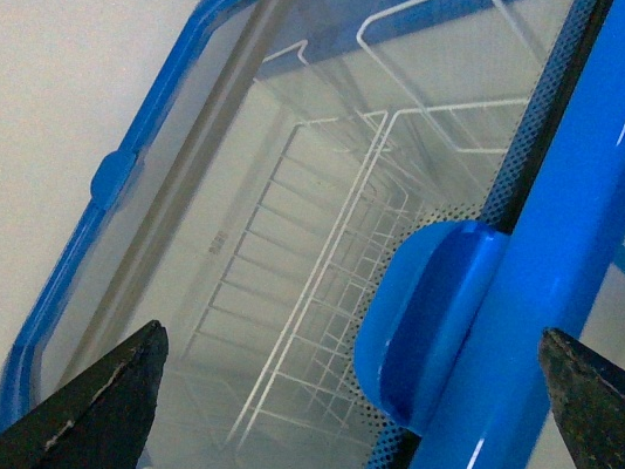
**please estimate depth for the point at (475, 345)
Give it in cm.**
15.3 cm, roughly.

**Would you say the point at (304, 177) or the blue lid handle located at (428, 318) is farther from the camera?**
The point at (304, 177) is further.

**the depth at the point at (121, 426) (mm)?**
It's 80 mm away.

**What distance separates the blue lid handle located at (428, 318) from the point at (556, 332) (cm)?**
It comes to 6.8 cm.

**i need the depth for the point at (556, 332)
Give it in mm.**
About 97 mm.

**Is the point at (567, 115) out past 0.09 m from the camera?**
Yes

